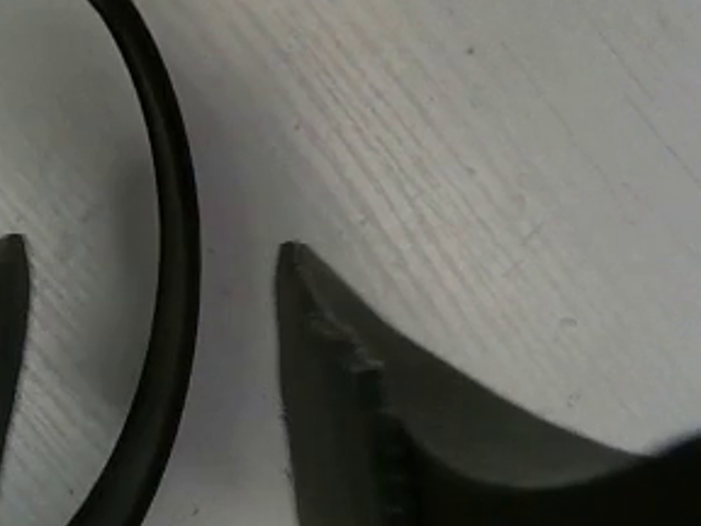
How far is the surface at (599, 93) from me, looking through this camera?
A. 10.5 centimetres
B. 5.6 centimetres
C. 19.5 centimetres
C
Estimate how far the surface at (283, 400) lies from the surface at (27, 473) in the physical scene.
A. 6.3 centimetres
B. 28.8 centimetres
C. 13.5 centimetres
A
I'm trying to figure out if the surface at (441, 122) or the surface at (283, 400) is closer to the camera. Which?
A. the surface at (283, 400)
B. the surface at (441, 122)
A
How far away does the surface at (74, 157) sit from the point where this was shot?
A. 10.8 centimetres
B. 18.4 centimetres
B
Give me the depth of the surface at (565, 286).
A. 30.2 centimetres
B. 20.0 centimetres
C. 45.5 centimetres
B
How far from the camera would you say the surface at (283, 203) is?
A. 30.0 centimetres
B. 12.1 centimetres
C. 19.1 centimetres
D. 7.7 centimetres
C
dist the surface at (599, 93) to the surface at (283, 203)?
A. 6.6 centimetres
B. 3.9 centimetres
A
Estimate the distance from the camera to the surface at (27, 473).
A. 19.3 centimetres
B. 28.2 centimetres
A
